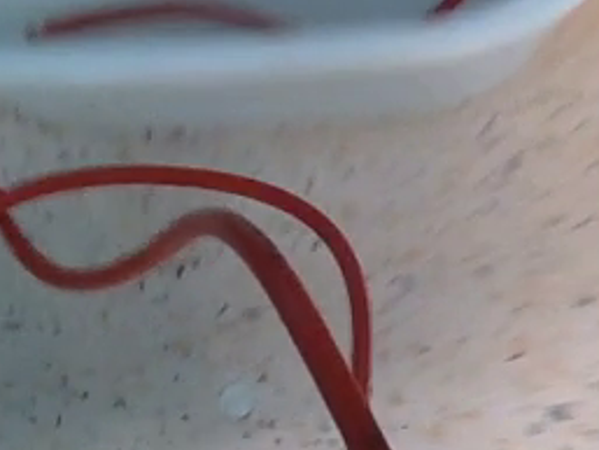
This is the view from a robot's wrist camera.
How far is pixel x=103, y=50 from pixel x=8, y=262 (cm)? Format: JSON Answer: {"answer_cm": 8.2}
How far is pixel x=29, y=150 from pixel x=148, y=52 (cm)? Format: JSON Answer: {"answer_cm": 8.2}
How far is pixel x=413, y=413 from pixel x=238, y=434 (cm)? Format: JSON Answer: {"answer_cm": 3.9}
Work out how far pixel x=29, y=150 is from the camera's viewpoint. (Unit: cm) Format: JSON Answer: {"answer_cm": 22.4}
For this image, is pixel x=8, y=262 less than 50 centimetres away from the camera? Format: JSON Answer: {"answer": true}
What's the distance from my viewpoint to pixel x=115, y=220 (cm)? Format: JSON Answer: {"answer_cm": 21.8}
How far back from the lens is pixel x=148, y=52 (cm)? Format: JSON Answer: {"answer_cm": 15.2}
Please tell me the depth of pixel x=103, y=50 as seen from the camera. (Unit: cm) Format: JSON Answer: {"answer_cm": 15.4}
